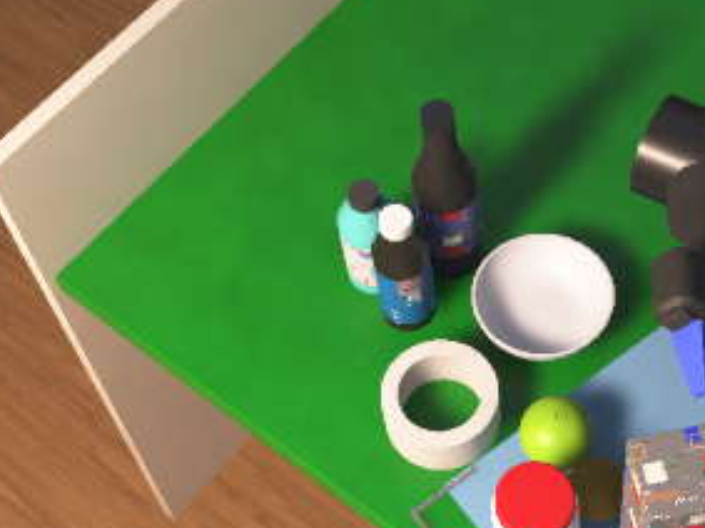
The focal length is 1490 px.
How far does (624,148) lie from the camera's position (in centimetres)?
151.4

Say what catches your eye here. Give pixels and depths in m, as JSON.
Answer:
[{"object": "bottle", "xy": [447, 195], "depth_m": 1.335}, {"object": "ball", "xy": [599, 486], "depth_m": 1.270}]

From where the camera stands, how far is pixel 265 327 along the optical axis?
1.452 metres

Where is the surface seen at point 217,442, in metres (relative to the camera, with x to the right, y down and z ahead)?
(-0.178, 0.235, 2.007)

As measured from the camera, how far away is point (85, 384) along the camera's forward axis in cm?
215.1

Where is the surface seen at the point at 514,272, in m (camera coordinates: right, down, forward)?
(0.157, 0.008, 1.438)

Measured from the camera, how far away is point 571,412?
1303 mm

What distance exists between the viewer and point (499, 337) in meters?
1.399

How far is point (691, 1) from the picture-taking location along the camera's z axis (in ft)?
5.271

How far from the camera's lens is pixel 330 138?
156.3cm

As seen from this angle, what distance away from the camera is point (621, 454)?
1.340 metres
